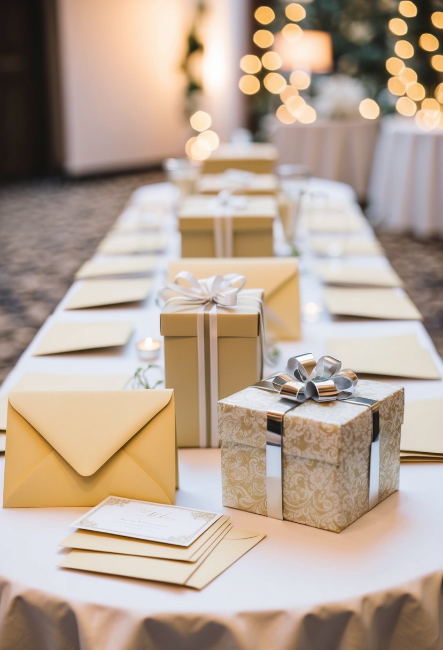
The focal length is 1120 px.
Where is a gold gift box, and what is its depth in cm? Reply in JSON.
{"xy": [310, 454], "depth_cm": 106.6}
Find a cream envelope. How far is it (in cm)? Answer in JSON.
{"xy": [169, 567], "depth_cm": 103.4}
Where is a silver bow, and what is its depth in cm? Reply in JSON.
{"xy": [313, 379], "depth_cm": 113.1}
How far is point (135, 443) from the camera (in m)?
1.146
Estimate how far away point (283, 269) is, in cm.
162.9
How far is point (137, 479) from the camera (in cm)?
113.4
